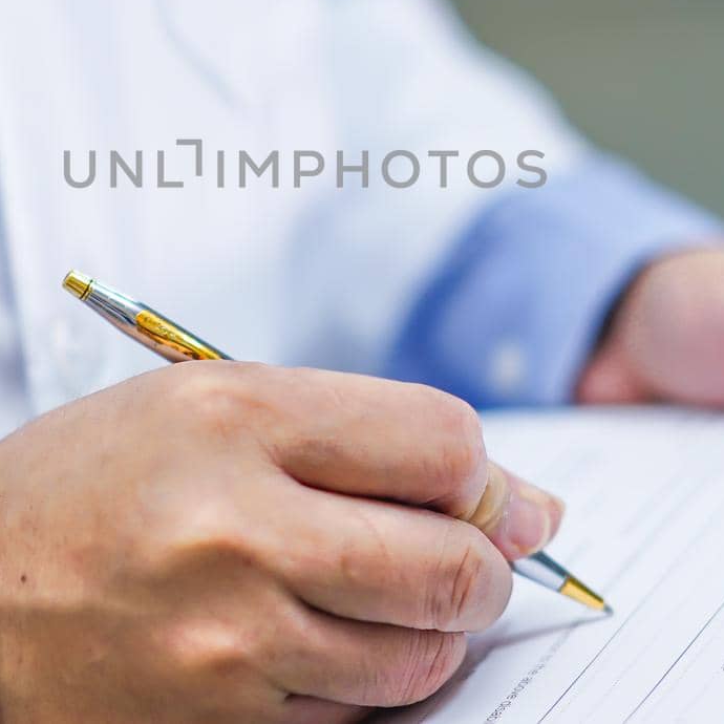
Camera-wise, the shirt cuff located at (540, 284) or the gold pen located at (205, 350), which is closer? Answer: gold pen
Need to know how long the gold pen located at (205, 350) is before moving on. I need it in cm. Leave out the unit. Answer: 13.0
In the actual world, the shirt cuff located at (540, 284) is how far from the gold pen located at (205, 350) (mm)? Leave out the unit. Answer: 198
